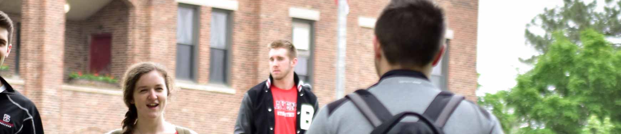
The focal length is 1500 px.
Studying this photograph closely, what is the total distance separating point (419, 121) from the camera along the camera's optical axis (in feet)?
15.7

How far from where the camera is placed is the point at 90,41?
3526 centimetres

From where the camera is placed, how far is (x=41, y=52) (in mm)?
32000

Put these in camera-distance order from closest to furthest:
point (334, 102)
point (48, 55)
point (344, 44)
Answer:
point (334, 102) < point (344, 44) < point (48, 55)

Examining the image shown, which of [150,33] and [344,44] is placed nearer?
[344,44]

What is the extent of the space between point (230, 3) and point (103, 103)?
3805 mm

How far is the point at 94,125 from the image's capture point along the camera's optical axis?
32.6 meters

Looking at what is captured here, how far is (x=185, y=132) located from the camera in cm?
901

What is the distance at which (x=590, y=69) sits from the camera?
6199 cm

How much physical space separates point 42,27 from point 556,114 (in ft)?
113

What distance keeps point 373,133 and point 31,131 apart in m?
3.43

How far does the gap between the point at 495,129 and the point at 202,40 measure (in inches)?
1148

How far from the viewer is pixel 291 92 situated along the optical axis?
11628mm

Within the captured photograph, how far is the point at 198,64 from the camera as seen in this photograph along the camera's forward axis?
3385cm

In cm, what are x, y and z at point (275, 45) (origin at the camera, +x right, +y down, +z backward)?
(-26, -16, -1144)

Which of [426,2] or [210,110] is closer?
[426,2]

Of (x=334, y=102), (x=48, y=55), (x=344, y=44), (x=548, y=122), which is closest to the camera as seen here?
(x=334, y=102)

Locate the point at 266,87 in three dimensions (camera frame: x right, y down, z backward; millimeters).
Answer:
(-340, 156, -11514)

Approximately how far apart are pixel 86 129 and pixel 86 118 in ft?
0.74

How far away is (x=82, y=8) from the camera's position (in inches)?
1369

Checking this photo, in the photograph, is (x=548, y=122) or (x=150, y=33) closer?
(x=150, y=33)

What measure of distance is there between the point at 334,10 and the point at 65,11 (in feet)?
22.3

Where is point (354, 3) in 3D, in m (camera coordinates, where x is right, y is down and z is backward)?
(1.05, -1.50, -35.91)
